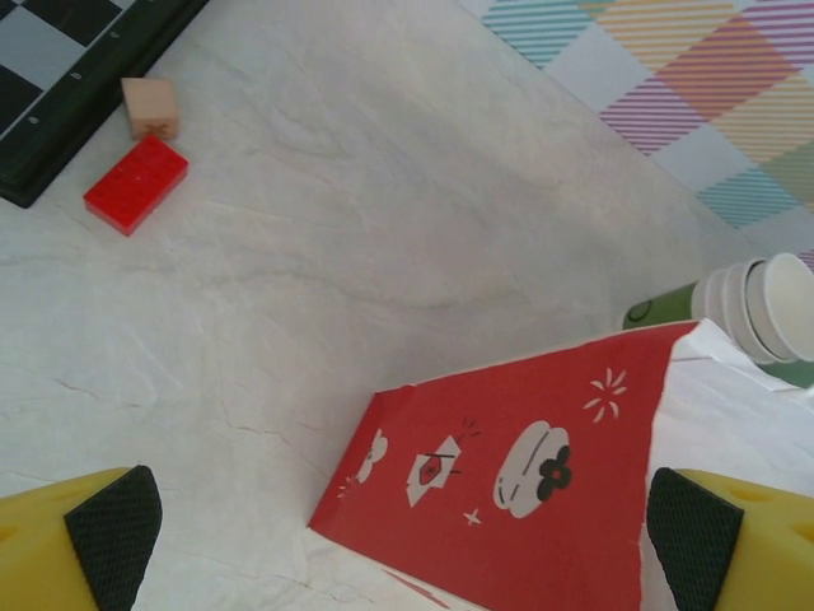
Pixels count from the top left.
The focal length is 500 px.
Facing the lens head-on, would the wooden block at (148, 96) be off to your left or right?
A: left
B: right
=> B
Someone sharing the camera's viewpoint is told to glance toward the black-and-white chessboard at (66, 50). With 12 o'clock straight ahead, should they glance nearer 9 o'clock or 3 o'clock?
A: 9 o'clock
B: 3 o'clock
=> A
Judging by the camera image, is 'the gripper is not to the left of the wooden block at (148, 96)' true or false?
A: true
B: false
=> A
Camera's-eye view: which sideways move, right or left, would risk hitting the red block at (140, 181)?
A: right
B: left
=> B
